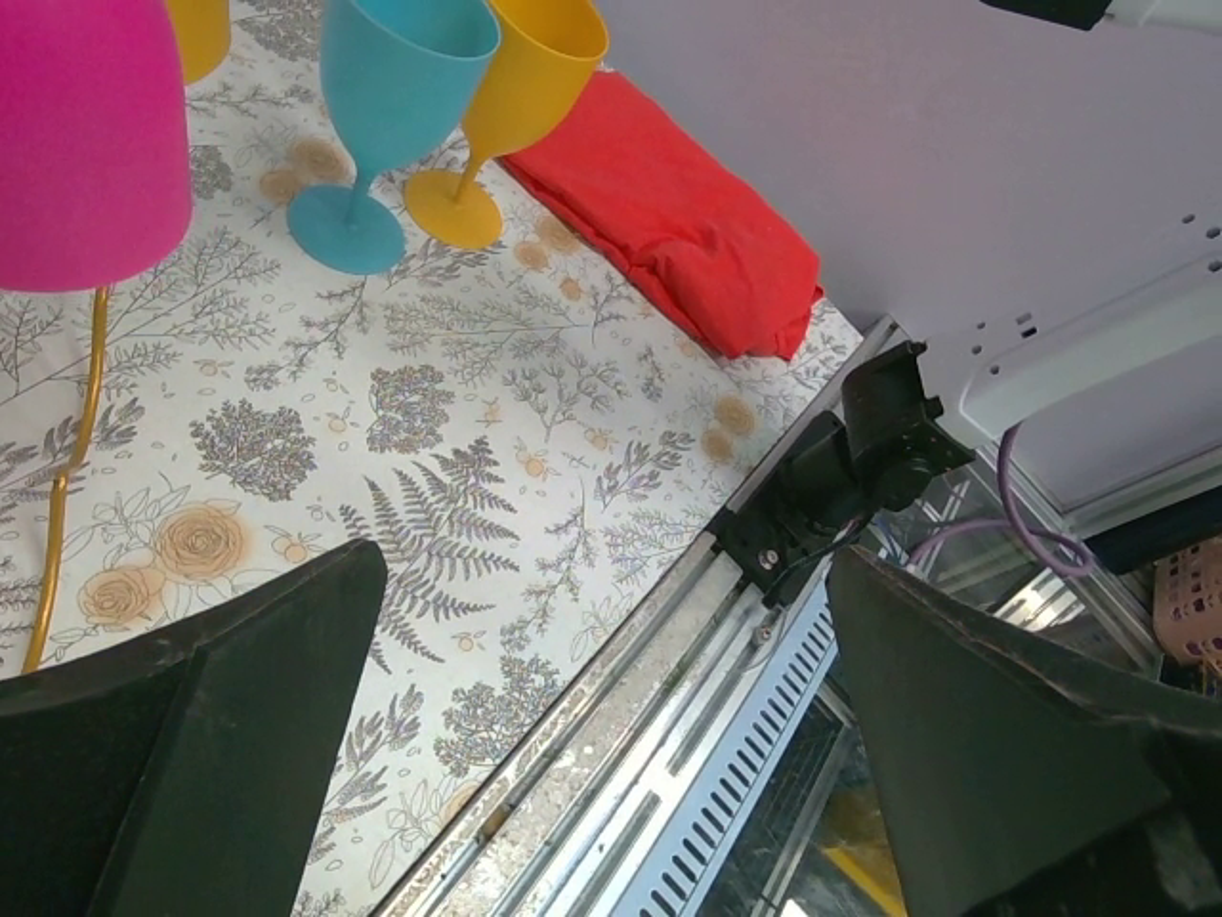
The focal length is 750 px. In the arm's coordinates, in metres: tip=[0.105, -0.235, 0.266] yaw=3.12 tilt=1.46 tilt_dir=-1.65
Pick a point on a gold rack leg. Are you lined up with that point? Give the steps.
Gold rack leg: pixel (90, 400)
Going straight down, the gripper lands at: (332, 775)
Offset right in the image ≈ -0.146 m
Offset up in the image ≈ 0.155 m
Image right, in the arm's axes = (cos(yaw), sin(yaw)) = (cos(3.12), sin(3.12)) = (-1.000, 0.022)
Image up, in the arm's axes = (-sin(yaw), cos(yaw)) = (-0.022, -1.000)
Move = offset right × image right + offset up × image up = -0.146 × (-1.000, 0.022) + 0.155 × (-0.022, -1.000) = (0.143, -0.158) m
Target = tip + move = (0.105, -0.235) + (0.143, -0.158) = (0.248, -0.393) m
Length of the move = √(0.143² + (-0.158)²) = 0.213 m
Lined up (within 0.02 m)? 0.213 ≥ 0.02, so no
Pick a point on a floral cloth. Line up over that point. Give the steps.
Floral cloth: pixel (489, 411)
Going straight down, the gripper lands at: (332, 775)
Offset right in the image ≈ 0.054 m
Offset up in the image ≈ 0.225 m
Image right, in the arm's axes = (cos(yaw), sin(yaw)) = (cos(3.12), sin(3.12)) = (-1.000, 0.022)
Image up, in the arm's axes = (-sin(yaw), cos(yaw)) = (-0.022, -1.000)
Move = offset right × image right + offset up × image up = 0.054 × (-1.000, 0.022) + 0.225 × (-0.022, -1.000) = (-0.059, -0.224) m
Target = tip + move = (0.105, -0.235) + (-0.059, -0.224) = (0.046, -0.459) m
Length of the move = √((-0.059)² + (-0.224)²) = 0.232 m
Already lined up (within 0.02 m)? 0.232 ≥ 0.02, so no
